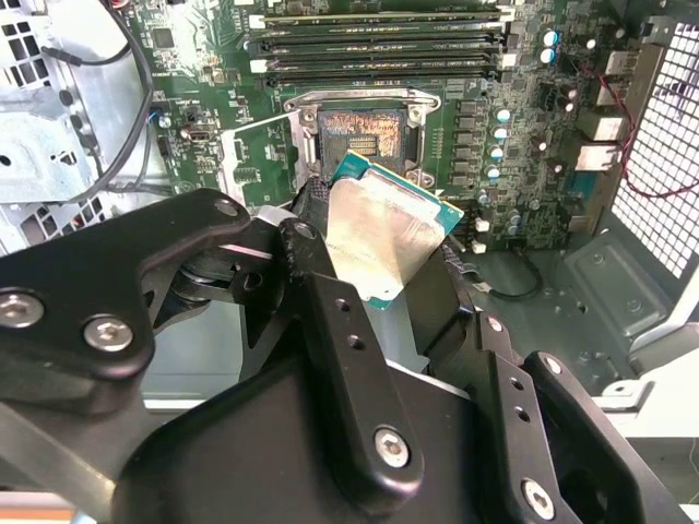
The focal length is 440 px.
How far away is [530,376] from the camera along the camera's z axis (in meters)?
0.104

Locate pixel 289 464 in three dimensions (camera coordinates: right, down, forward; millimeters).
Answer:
(-8, 29, 61)

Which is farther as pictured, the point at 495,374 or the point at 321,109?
the point at 321,109

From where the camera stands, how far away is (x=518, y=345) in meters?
0.272

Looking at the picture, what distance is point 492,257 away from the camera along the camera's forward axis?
34.5 cm

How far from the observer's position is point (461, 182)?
1.020ft

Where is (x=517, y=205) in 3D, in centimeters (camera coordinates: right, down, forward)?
(12.8, -4.1, 32.5)

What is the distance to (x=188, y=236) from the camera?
0.089 m

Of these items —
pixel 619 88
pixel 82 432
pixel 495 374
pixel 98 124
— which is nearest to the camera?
pixel 82 432

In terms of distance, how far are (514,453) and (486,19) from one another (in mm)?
254

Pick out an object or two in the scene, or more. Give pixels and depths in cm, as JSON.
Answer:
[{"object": "silver cpu cover", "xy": [253, 153], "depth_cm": 30.6}]

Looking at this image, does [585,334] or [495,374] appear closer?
[495,374]

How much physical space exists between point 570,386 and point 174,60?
282 mm

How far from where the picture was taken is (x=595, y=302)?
0.260 metres

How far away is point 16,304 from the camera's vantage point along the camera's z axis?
5.9 centimetres

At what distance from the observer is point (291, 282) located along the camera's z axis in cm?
9.9

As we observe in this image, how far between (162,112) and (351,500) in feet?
0.963

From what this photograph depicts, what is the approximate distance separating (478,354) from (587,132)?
23.5 cm
